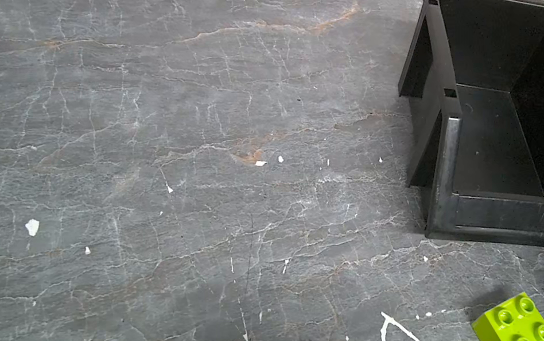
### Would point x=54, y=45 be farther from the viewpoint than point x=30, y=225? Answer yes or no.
Yes

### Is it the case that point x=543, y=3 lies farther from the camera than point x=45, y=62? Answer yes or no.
No

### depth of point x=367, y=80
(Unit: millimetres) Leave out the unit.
333

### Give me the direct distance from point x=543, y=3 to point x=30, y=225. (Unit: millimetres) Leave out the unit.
371

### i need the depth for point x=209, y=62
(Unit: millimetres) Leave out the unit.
343

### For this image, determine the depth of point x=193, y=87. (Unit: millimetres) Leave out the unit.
324

